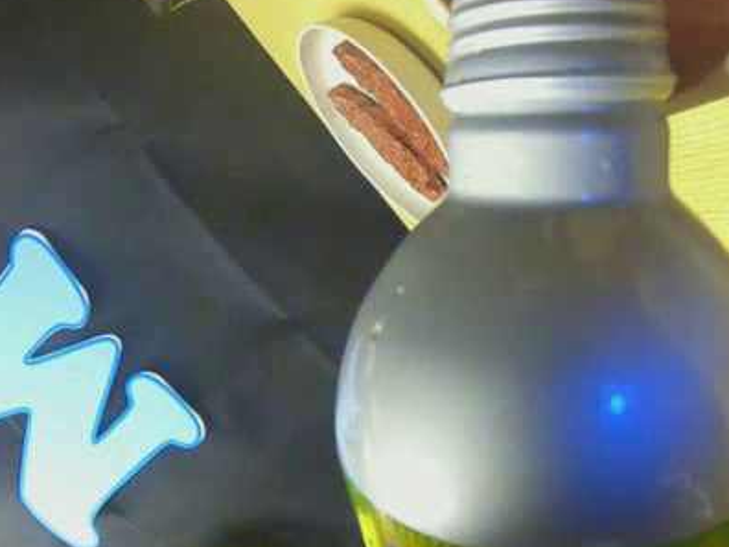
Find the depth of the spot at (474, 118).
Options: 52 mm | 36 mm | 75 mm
75 mm
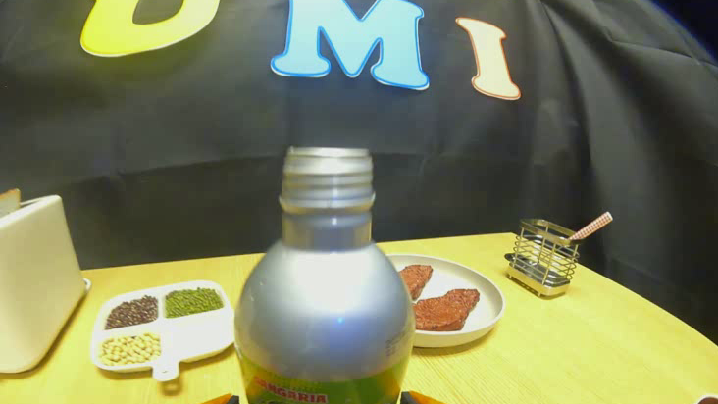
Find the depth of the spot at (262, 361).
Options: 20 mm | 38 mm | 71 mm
71 mm
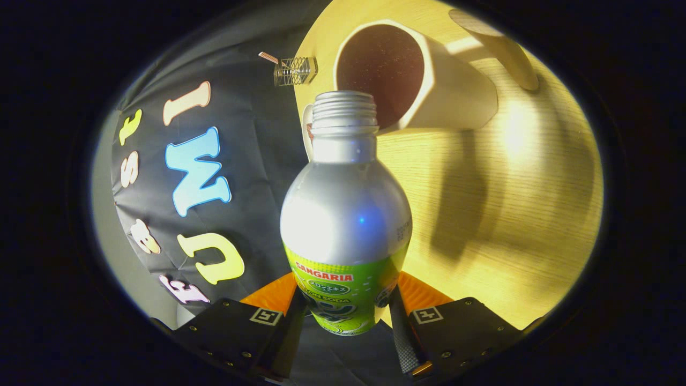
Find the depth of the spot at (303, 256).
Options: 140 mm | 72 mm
72 mm
